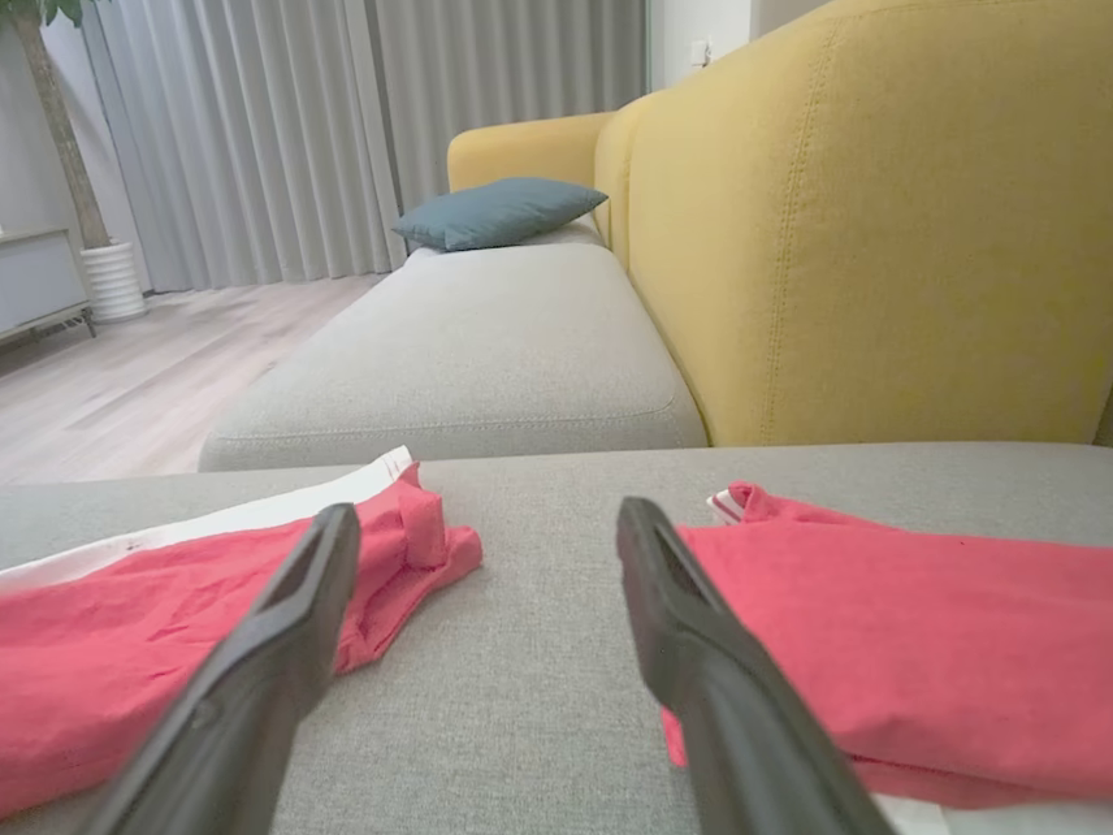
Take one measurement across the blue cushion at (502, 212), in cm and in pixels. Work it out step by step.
Actual size ≈ 53.2 cm
Edges: (407, 239), (591, 188)
Size in the image = √((591 − 407)² + (239 − 188)²) = 191 px
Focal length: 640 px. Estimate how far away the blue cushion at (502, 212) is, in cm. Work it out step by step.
Depth = focal length × actual size / size in the image = 640 × 53.2 / 191 = 178.3 cm
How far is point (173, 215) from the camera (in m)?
3.832
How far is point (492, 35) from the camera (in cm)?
328.1
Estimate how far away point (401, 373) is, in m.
0.733
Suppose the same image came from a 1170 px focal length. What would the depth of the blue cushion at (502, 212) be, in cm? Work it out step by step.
Depth = focal length × actual size / size in the image = 1170 × 53.2 / 191 = 325.9 cm
